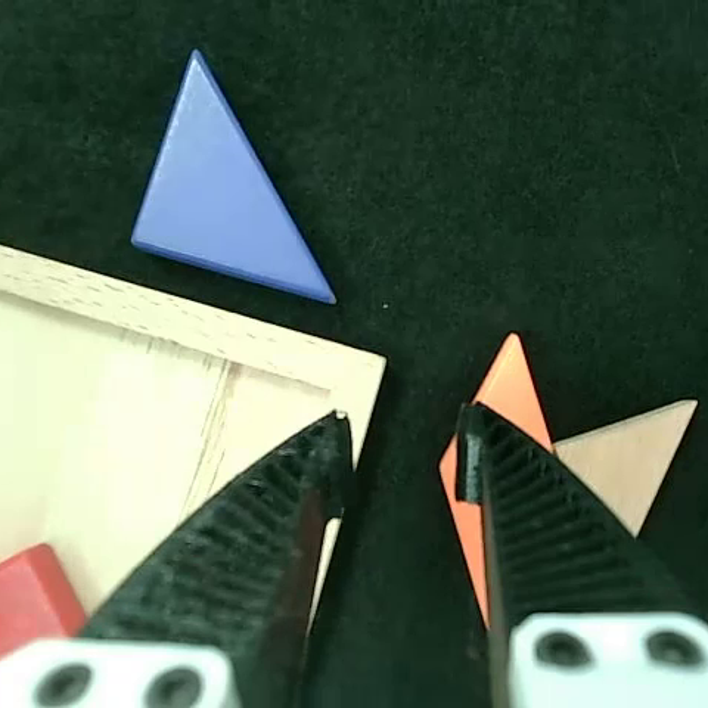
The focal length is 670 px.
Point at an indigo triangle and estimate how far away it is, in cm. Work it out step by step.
Pixel: (224, 193)
Edge pixels: (137, 247), (268, 174)
Apparent span = √((268 − 137)² + (247 − 174)²) = 150 px
True span ≈ 3.3 cm
Distance from the camera = focal length × true span / apparent span = 670 × 3.3 / 150 = 14.7 cm
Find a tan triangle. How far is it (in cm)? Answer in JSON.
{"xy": [629, 459], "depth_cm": 14.7}
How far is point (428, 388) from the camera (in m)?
0.15
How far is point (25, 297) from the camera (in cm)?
15.4
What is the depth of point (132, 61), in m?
0.16
